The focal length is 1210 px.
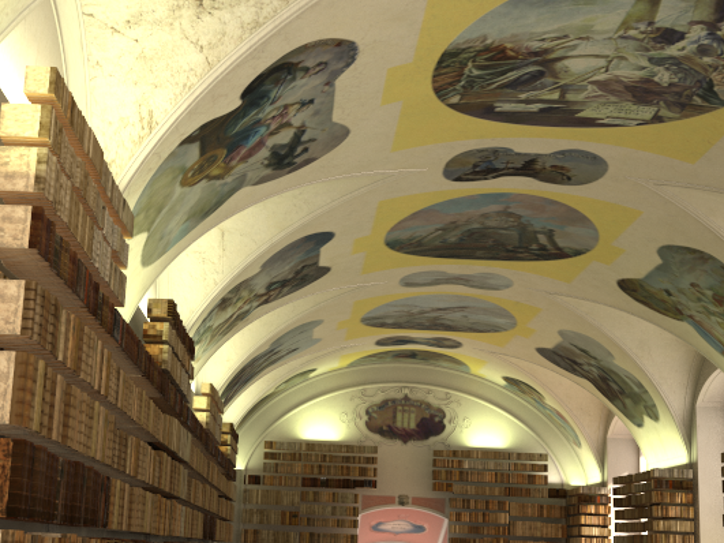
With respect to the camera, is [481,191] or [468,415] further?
[468,415]

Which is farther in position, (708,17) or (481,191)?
(481,191)

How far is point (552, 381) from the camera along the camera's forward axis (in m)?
34.5

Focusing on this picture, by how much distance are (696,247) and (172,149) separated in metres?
10.8

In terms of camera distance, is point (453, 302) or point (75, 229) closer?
point (75, 229)

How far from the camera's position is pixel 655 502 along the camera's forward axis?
27.5 metres

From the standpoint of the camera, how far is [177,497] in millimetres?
17918

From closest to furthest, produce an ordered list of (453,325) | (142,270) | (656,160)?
(142,270) → (656,160) → (453,325)

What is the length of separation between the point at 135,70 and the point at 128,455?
3880 mm

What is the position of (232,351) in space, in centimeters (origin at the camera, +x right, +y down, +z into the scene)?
(-291, 179, 2697)

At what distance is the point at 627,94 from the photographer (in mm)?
15429

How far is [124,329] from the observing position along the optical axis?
11.5 m

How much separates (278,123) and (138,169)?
2.54 m

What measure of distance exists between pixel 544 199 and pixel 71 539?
12.4m

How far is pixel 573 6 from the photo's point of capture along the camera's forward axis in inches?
513

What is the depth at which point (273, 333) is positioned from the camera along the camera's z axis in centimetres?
2680

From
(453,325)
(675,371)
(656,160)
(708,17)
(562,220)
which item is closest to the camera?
(708,17)

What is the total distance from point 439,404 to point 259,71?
2604 cm

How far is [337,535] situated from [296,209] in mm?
18876

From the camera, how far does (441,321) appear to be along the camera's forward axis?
30.8 meters

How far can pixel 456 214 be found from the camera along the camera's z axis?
21.0m

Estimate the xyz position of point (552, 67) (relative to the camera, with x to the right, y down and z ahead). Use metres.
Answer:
(2.28, -2.45, 14.69)

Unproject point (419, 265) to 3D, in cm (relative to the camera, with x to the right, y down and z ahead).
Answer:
(115, -13, 2466)
